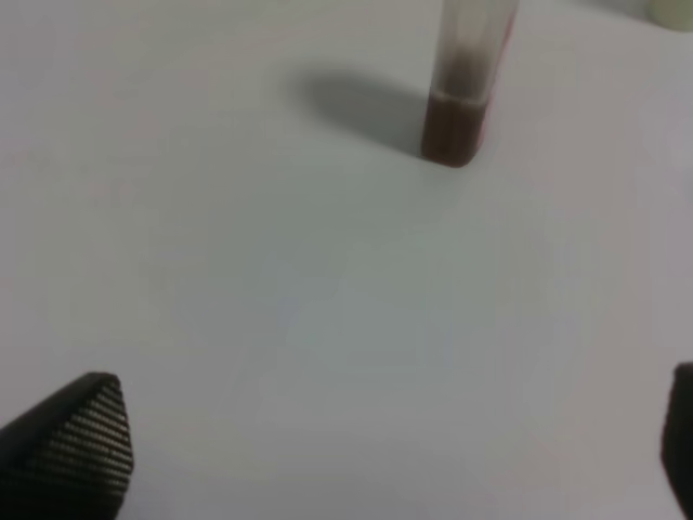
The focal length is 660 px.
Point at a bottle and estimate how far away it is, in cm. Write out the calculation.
Location: (461, 99)
Endpoints: (432, 75), (493, 84)
Span in the image = sqrt((493 - 432)^2 + (84 - 75)^2) = 62 px
Physical span ≈ 3.6 cm
Distance = focal length * physical span / span in the image = 660 * 3.6 / 62 = 38.3 cm
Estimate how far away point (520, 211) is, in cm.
41.4
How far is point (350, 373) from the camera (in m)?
0.33
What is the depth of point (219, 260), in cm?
38.0
